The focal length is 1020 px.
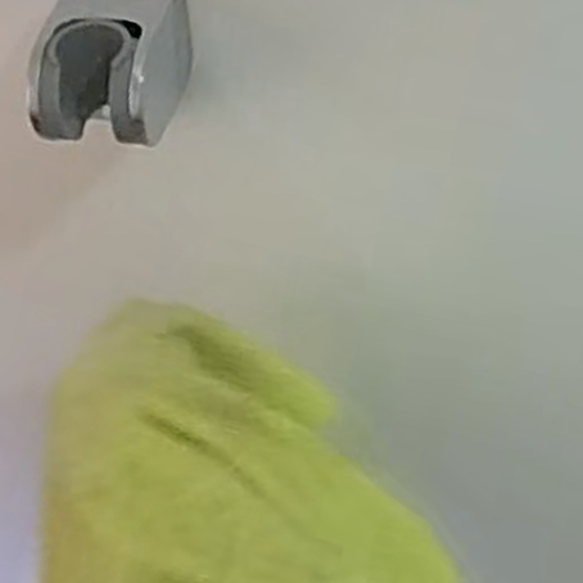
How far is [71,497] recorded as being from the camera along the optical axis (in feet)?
1.003

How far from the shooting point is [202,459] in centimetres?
30.7

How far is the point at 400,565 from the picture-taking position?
1.255 ft

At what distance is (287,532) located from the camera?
0.320 m

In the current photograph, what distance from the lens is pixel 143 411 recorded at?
0.300 metres

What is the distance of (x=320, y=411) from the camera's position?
1.389ft

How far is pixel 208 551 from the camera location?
0.290 metres

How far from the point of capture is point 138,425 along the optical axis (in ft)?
0.976

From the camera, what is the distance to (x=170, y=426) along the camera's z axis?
1.004 feet
